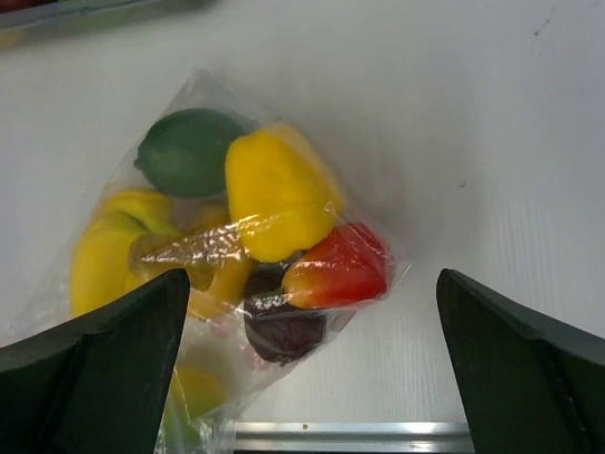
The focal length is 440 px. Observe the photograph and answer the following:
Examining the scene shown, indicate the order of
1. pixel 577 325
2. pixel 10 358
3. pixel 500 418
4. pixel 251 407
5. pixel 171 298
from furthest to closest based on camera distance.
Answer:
pixel 251 407 > pixel 577 325 > pixel 171 298 > pixel 500 418 > pixel 10 358

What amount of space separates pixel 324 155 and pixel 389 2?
0.417ft

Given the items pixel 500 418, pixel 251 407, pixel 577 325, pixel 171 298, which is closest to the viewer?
pixel 500 418

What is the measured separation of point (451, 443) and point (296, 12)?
36.8 cm

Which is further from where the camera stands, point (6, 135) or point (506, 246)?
point (6, 135)

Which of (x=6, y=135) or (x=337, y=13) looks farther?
(x=6, y=135)

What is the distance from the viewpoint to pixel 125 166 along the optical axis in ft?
1.283

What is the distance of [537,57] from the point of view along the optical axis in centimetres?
31.1

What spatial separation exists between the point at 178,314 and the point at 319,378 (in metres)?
0.251

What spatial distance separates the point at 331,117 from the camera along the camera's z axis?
13.70 inches

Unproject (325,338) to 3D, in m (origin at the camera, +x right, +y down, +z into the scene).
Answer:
(0.018, 0.083, 0.326)

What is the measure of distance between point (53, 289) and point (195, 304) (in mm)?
205

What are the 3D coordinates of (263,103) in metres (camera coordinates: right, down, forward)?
(-0.032, -0.101, 0.360)

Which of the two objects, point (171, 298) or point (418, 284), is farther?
point (418, 284)

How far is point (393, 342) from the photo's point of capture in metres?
0.349

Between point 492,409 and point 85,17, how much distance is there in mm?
439

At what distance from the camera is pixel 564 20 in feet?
1.002

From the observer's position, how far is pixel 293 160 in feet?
0.936

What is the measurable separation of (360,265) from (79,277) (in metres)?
0.194

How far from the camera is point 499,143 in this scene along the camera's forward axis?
0.321m

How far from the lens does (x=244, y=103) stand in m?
0.363

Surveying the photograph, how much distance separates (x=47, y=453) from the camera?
0.242 ft

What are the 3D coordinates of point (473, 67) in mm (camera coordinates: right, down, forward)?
(128, -119, 321)
